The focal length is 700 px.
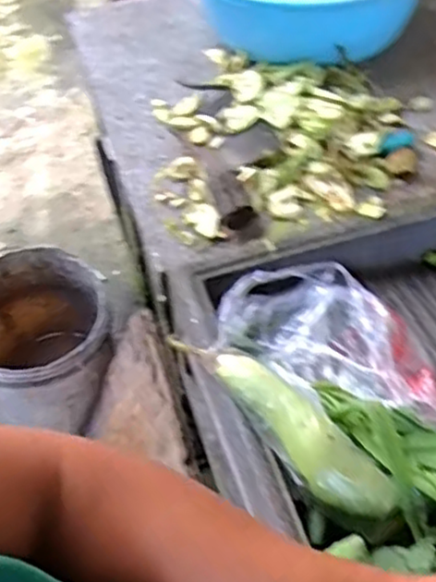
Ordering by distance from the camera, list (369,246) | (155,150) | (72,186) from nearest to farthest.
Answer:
(369,246) → (155,150) → (72,186)

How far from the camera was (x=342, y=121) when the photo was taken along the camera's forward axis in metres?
0.887

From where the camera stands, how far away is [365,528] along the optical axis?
24.61 inches

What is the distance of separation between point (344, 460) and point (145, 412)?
57.4 centimetres

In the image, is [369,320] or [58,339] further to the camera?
[58,339]

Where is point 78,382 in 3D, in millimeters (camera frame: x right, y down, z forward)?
(-257, 167, 1287)

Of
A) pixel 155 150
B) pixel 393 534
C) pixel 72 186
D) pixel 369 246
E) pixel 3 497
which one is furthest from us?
pixel 72 186

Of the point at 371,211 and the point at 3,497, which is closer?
the point at 3,497

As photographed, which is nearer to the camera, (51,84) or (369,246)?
(369,246)

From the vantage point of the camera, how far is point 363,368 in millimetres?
715

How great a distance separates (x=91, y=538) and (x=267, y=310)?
42.8 centimetres

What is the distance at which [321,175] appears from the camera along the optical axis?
2.839 ft

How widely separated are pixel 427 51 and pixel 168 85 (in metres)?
0.422

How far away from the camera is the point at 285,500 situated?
23.56 inches

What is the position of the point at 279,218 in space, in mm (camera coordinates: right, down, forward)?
(74, -88, 847)

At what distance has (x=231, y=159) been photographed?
895 mm

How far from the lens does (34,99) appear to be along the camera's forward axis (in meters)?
2.305

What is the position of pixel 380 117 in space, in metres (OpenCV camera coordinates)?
(0.215, -0.231, 0.929)

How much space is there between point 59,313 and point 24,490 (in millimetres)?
1278

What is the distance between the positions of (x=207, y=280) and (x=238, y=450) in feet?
0.633

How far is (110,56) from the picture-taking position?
1091 mm

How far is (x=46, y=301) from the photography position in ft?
5.127

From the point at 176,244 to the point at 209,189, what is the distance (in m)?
0.092
